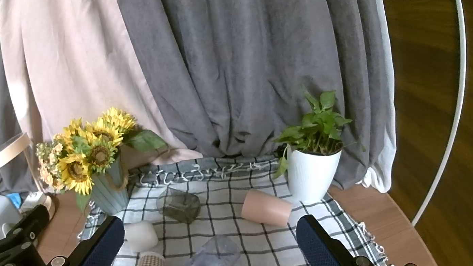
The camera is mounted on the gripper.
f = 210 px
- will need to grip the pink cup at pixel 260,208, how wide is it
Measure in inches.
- roughly 2.6 inches
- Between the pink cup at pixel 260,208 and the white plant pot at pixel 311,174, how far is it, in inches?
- roughly 5.6 inches
